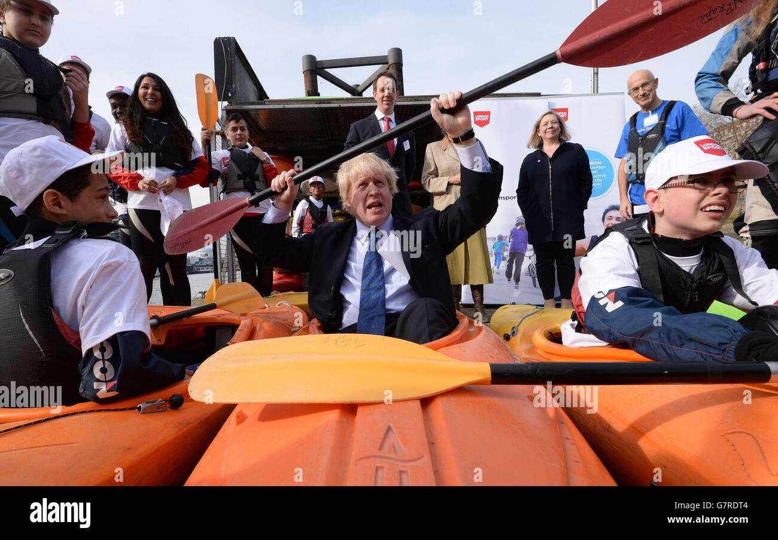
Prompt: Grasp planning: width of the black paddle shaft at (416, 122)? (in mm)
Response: 32 millimeters

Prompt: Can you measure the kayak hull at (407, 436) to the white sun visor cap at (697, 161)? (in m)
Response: 0.975 meters

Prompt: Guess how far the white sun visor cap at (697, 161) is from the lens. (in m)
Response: 1.247 meters

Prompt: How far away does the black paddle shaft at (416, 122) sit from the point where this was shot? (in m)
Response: 1.583 meters

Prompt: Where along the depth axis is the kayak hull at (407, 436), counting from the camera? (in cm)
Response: 89.2 centimeters

